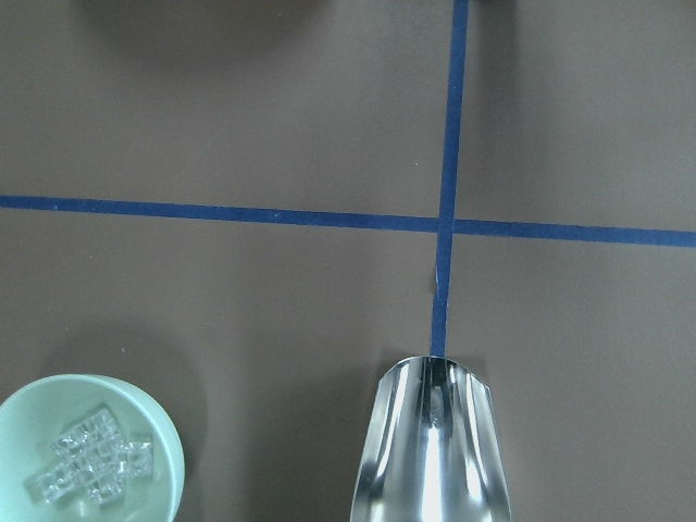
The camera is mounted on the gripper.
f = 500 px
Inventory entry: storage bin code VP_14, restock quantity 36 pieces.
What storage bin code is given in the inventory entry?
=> The storage bin code is VP_14.
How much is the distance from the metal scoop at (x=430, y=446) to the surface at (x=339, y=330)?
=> 3.8 in
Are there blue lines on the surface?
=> Yes, there are.
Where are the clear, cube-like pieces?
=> They are inside the pale mint-coloured container.
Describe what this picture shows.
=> A grey surface marked with crossing lines, with a pale round container holding clear pieces and a shiny metal tool at the bottom edge.
